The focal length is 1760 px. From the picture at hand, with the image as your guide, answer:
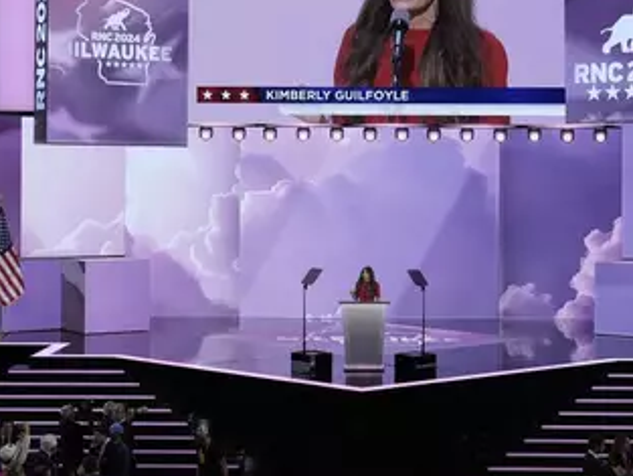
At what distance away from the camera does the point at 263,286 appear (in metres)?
30.2

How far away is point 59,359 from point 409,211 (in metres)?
7.98

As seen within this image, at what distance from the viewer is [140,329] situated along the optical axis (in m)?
27.9

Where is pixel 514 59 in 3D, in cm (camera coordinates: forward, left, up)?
(2906, -328, 295)

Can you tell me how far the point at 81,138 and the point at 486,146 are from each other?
738cm

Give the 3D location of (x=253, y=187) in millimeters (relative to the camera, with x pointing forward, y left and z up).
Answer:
(30079, 1067, 862)

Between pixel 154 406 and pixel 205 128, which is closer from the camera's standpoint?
pixel 154 406

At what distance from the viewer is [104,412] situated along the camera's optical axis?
67.8 feet

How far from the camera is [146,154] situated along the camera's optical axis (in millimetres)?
29964

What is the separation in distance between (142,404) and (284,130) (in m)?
8.55

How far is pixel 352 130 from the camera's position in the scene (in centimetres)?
3001

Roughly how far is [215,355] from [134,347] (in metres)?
1.71

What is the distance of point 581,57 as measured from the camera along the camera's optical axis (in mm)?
26564

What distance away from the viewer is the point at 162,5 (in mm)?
26620

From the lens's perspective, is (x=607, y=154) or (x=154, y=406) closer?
(x=154, y=406)

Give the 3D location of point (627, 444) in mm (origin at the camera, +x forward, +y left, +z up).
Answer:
(17802, -3158, -2093)

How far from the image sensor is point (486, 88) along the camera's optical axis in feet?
88.0

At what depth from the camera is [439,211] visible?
29.8m

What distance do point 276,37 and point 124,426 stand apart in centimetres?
1140

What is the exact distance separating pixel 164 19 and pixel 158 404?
6606 millimetres
